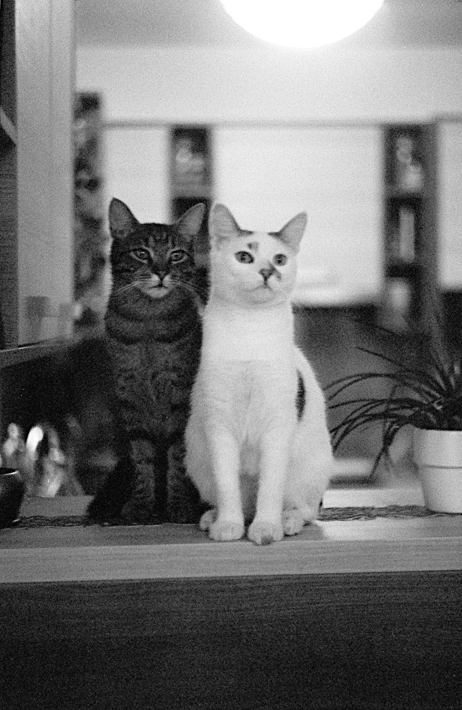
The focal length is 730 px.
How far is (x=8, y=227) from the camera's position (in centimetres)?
108

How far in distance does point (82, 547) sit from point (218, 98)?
132 inches

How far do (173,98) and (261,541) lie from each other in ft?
11.1

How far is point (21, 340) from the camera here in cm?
113

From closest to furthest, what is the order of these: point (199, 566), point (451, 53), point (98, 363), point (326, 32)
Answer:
point (199, 566) → point (326, 32) → point (98, 363) → point (451, 53)

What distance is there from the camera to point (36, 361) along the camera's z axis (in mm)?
2049

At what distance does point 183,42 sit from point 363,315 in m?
1.73

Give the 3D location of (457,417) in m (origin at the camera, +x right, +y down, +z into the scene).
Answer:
(0.34, 0.09, 1.08)

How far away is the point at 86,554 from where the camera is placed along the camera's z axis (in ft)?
3.14

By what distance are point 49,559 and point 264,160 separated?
3.04 metres

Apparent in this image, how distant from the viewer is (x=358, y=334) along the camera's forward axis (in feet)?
12.8

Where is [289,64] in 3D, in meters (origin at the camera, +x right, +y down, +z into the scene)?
(0.32, -1.56, 3.90)

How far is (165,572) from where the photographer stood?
3.18ft

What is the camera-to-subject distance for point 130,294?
1.06m

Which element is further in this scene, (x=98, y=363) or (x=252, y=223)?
(x=252, y=223)

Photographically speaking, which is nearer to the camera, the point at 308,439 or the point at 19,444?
the point at 308,439

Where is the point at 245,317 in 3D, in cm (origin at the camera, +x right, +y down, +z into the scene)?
(2, -5, 101)

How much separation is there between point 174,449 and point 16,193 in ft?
1.47

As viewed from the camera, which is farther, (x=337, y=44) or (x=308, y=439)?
(x=337, y=44)

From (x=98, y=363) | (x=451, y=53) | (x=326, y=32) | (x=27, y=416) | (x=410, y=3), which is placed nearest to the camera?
(x=326, y=32)

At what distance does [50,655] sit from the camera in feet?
3.20

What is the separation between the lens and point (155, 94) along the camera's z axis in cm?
388

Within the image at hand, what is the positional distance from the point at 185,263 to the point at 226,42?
3.13 metres
